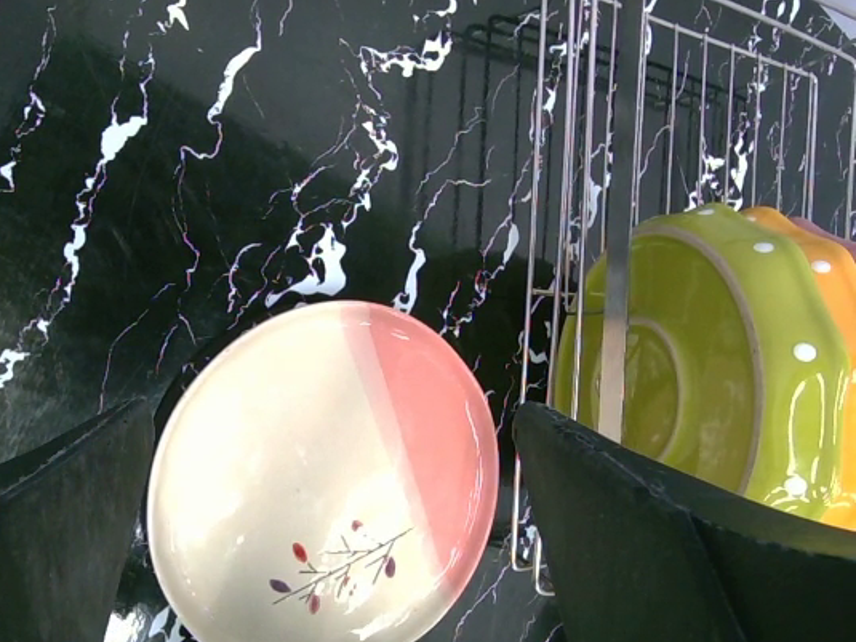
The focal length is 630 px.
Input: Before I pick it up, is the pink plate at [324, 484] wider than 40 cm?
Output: nope
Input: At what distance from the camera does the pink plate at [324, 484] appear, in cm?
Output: 34.5 cm
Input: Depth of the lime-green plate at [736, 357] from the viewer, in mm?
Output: 247 mm
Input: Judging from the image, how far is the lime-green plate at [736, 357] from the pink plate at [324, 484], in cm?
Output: 20.8 cm
